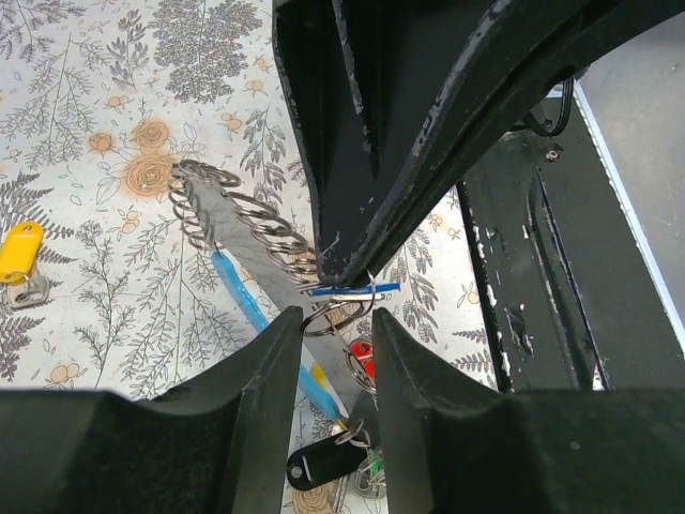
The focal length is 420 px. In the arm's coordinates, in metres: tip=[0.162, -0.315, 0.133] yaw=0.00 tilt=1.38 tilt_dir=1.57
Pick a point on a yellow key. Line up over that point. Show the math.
Yellow key: pixel (23, 241)
Where the gripper would land: (334, 314)
Error right in the picture ~ -0.213 m
Error up in the picture ~ 0.093 m
Picture right, in the arm's axes = (cos(yaw), sin(yaw)) = (cos(0.00), sin(0.00)) = (1.000, 0.000)
Picture up, in the arm's axes = (-sin(yaw), cos(yaw)) = (0.000, 1.000)
Move = error right * picture right + error up * picture up = -0.213 * (1.000, 0.000) + 0.093 * (0.000, 1.000) = (-0.213, 0.093) m
Target = tip + move = (0.162, -0.315) + (-0.213, 0.093) = (-0.051, -0.222) m
Distance to move = sqrt((-0.213)**2 + 0.093**2) = 0.232 m
Lined up already (within 0.02 m)? 0.232 >= 0.02, so no
